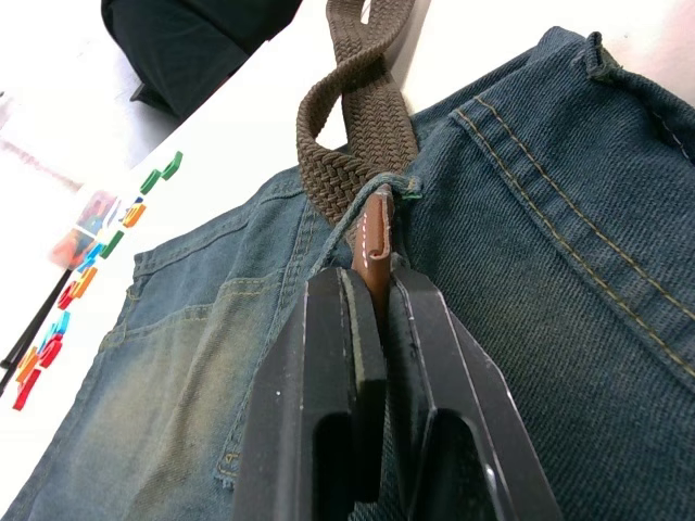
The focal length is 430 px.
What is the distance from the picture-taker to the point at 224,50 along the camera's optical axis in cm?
78.2

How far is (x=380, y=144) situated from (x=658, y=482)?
0.417 feet

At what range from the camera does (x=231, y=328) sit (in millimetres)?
189

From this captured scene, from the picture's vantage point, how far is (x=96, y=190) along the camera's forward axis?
28.36 inches

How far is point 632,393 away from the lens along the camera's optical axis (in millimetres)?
79

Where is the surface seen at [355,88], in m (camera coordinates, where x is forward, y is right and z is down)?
(0.193, 0.004, -0.077)

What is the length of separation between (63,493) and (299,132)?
26.2 cm

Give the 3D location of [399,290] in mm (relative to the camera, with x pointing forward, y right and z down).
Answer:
(79, 10, 6)

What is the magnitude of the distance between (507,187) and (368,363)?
7.3 cm

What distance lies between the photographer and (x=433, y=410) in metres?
0.058

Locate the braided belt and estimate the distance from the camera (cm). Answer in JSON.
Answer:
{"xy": [358, 163], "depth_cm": 14.5}

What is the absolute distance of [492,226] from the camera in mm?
112

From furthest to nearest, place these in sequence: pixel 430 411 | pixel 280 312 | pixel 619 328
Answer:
1. pixel 280 312
2. pixel 619 328
3. pixel 430 411

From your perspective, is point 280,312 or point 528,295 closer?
point 528,295

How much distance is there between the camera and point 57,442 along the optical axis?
0.309 m

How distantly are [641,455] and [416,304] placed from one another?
1.86 inches

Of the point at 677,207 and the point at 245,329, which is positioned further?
the point at 245,329

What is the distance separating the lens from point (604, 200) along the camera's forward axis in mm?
97
